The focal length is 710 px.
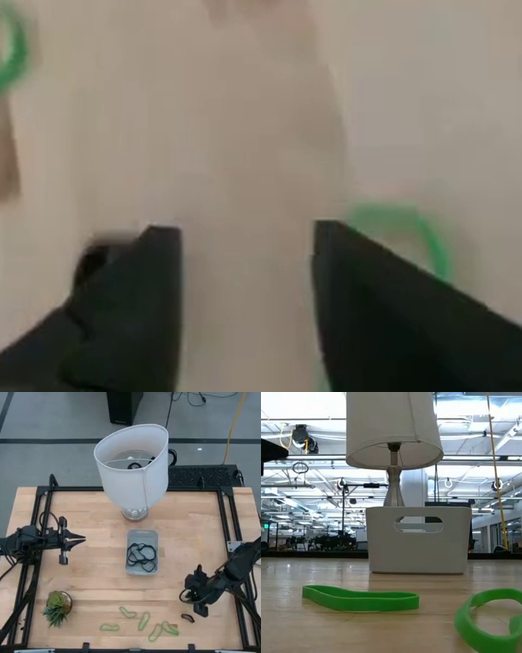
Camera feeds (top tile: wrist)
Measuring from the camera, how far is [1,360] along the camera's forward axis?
64 millimetres

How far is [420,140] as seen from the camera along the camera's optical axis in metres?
0.167

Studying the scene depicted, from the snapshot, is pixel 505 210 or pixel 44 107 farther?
pixel 44 107

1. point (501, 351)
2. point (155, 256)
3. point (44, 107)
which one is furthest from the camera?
point (44, 107)

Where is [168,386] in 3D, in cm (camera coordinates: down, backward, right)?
(2.4, -8.9, -1.2)

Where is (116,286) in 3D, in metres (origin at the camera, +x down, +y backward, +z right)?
(0.010, -0.081, -0.017)

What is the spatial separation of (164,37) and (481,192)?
0.290 ft

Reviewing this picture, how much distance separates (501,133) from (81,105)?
10.9cm

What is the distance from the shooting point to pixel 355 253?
0.302 ft

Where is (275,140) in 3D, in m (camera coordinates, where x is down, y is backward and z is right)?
(-0.014, -0.177, 0.003)

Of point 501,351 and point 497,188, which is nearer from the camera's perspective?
point 501,351

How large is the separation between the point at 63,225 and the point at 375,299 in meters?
0.134

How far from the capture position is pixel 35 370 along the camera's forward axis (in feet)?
0.203

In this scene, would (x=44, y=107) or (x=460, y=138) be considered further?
(x=44, y=107)

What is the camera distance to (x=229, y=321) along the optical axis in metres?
0.181

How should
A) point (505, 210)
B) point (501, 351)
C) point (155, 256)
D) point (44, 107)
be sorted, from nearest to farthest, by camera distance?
1. point (501, 351)
2. point (155, 256)
3. point (505, 210)
4. point (44, 107)

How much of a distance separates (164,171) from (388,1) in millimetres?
71

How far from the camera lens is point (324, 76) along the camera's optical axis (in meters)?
0.173

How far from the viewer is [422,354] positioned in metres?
0.070

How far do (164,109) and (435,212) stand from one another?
0.073 meters

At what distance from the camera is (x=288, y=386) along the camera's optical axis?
17.6cm

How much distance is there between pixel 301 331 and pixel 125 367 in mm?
115

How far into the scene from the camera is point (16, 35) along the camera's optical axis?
0.656 ft
